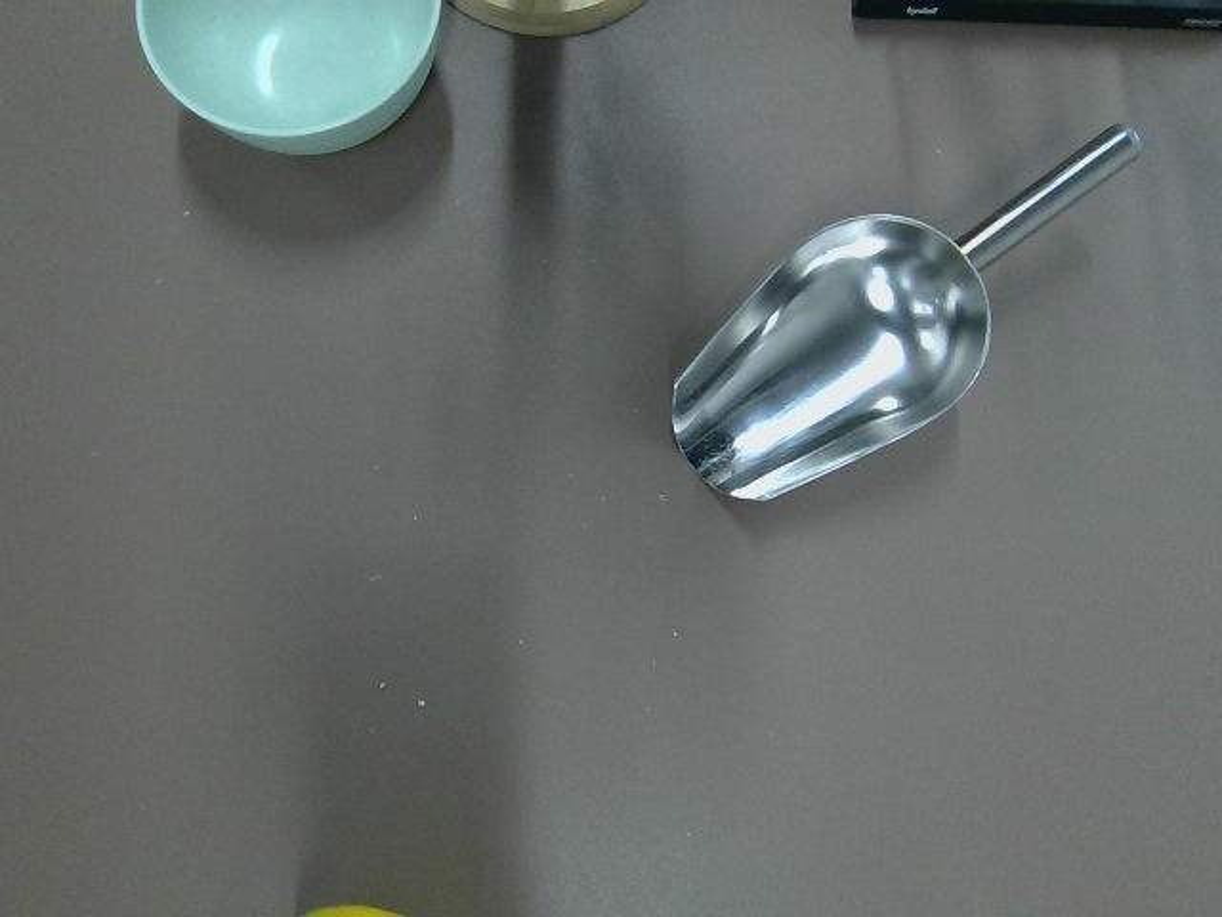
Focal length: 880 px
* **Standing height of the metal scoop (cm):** 4.0
